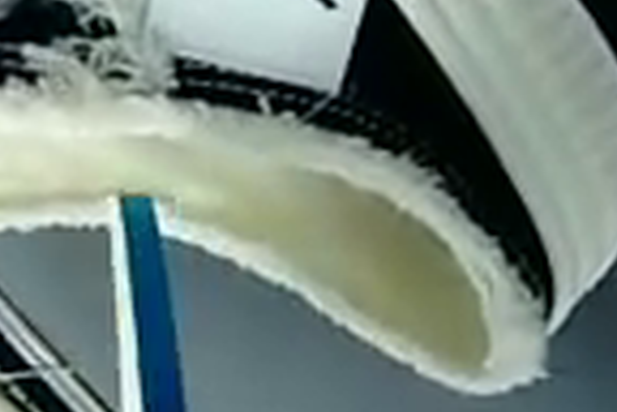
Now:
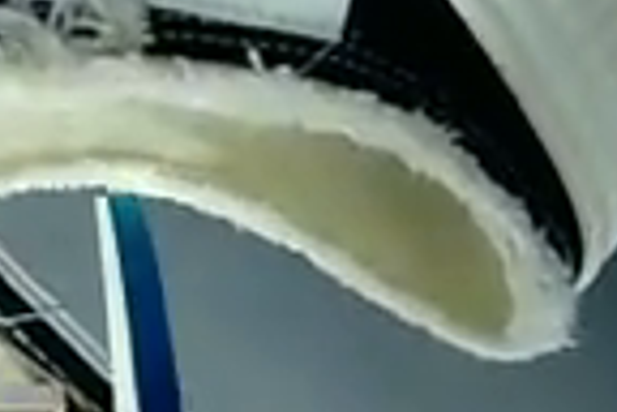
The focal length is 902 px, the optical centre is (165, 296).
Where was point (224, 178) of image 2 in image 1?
[230, 218]
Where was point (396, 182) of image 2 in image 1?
[384, 222]
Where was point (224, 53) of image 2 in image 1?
[238, 99]
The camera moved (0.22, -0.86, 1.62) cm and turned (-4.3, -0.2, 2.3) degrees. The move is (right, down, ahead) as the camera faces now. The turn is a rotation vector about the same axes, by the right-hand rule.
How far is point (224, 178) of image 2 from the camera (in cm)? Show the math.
In image 1: (230, 218)
Lens distortion: small
Corrected for the turn = (230, 218) rotated by (4.3, 0.2, -2.3) degrees = (229, 147)
Disparity in y = 147 - 178 = -31 px
Pixels from centre = 147 - 296 = -149 px
Depth = (focal length * move down - pixels from centre * move ahead) / disparity = (902 * (-0.86) - (-149) * 1.62) / (-31) = (-775.72 - (-241.38)) / (-31) = -534.34 / (-31) = 17.2 cm
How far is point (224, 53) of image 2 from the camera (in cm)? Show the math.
In image 1: (238, 99)
Lens distortion: too large to triangulate
Depth by eye: about 11.8 cm
